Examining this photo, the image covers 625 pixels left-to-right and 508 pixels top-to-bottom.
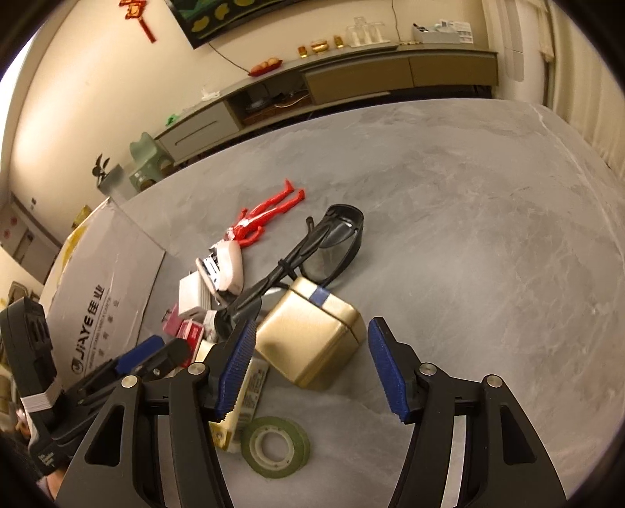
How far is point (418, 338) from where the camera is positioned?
144 mm

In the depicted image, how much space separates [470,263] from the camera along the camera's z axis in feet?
0.516

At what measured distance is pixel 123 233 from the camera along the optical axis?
236 mm

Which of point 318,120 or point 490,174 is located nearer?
point 490,174

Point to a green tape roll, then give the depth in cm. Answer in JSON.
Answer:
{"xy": [275, 446], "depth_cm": 13.0}

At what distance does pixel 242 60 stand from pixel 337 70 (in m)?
0.730

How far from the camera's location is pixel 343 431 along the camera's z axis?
126mm

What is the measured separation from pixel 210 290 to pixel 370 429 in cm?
17.2

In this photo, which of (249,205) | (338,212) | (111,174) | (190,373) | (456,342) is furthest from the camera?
(111,174)

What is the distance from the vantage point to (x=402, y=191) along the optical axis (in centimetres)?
22.1

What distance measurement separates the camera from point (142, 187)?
1672 millimetres

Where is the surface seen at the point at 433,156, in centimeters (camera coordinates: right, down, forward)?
(14.4, -11.8, 23.5)

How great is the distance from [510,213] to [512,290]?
0.262 ft

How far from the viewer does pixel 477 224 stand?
0.564 feet

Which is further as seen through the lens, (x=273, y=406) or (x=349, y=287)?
(x=349, y=287)

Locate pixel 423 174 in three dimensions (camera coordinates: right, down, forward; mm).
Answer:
(121, -90, 225)

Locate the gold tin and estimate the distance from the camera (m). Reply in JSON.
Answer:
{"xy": [313, 344], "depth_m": 0.123}

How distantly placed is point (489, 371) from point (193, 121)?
1.722 meters

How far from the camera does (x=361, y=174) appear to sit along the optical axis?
0.838ft
